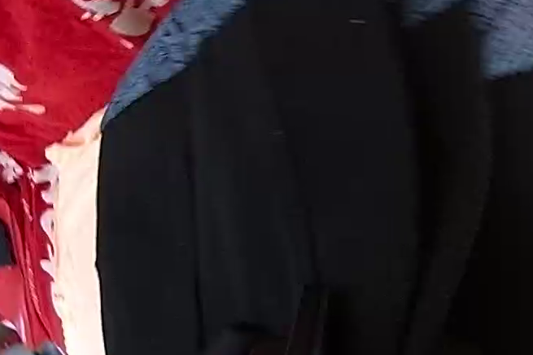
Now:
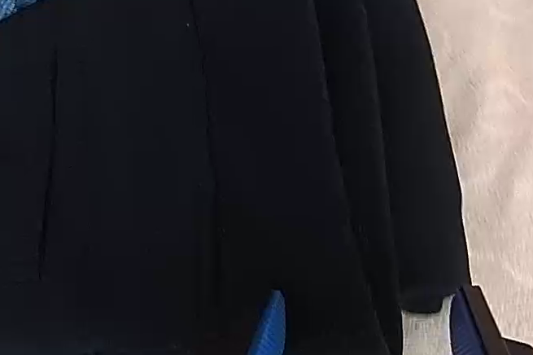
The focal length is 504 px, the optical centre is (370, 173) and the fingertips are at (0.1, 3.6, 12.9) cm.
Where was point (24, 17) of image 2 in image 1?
[157, 95]
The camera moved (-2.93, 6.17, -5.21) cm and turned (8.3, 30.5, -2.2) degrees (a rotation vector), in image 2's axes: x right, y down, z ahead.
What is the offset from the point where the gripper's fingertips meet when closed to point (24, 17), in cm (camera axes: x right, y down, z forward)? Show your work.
In image 1: (157, 95)
Lens distortion: too large to triangulate
Estimated depth: about 19.5 cm
Right of the camera: about -17.0 cm
Down from the camera: about -7.7 cm
Offset = (right, down, depth) - fingertips = (-17.0, -7.7, 19.5) - (0.1, 3.6, 12.9) = (-17.1, -11.3, 6.6) cm
If I closed now, would that point be between the fingertips? no
